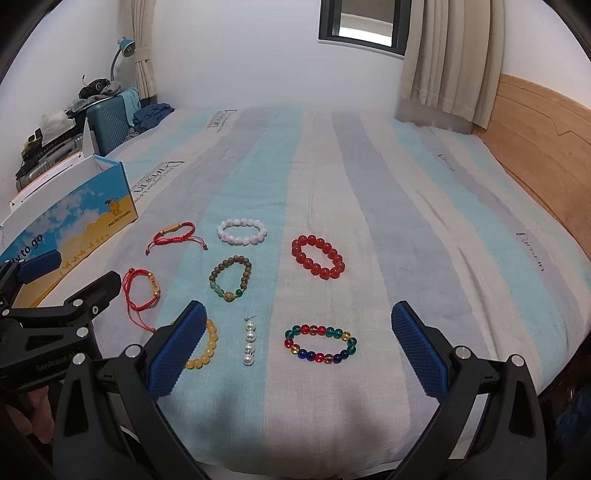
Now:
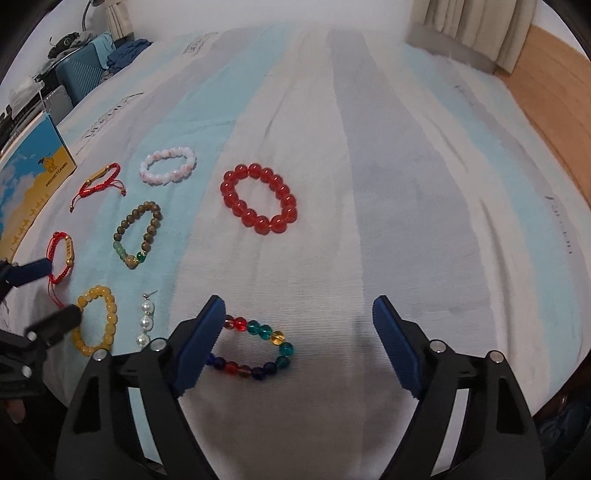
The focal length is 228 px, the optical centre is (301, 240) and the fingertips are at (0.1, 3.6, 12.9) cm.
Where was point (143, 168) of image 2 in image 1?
[221, 230]
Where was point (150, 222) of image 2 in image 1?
[245, 270]
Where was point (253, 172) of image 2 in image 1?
[311, 241]
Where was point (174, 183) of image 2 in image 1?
[253, 245]
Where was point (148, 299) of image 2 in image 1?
[249, 321]
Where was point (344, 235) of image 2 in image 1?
[374, 277]
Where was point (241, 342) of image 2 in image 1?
[323, 341]
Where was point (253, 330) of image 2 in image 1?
[331, 333]
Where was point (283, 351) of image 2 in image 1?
[351, 343]
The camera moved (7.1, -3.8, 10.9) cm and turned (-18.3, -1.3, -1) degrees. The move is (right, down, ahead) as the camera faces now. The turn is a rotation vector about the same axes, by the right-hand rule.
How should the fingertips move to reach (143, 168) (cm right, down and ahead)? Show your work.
In image 1: (221, 230)
Lens distortion: too large to triangulate
Estimated depth ≈ 21.2 cm
Right of the camera ≈ -18.7 cm
Down from the camera ≈ -8.6 cm
Offset = (right, down, depth) - fingertips = (-18.7, -8.6, 21.2) - (0.1, 3.6, 12.9) = (-18.8, -12.2, 8.3) cm
Would closing now pinch that exact spot? no
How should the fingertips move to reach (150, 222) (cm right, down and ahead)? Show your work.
In image 1: (245, 270)
Lens distortion: too large to triangulate
Estimated depth ≈ 17.3 cm
Right of the camera ≈ -13.6 cm
Down from the camera ≈ -1.6 cm
Offset = (right, down, depth) - fingertips = (-13.6, -1.6, 17.3) - (0.1, 3.6, 12.9) = (-13.7, -5.2, 4.4) cm
Would closing now pinch that exact spot? no
